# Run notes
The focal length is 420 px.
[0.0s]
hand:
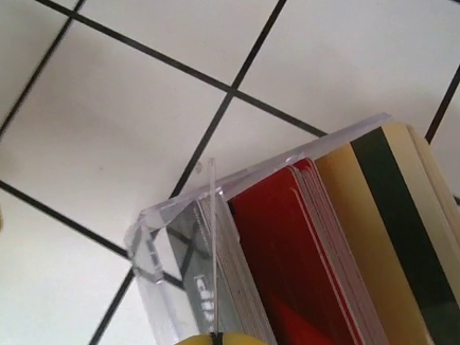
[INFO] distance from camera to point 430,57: 23 cm.
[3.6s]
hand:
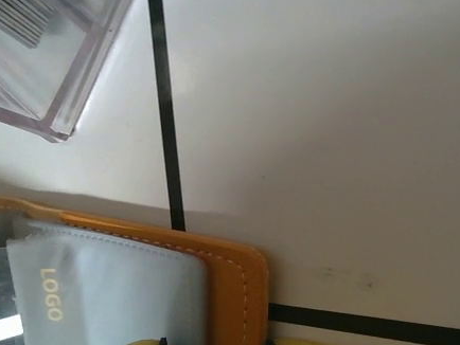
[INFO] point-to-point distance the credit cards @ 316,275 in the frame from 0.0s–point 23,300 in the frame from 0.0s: 15 cm.
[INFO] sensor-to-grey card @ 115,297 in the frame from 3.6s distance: 10 cm.
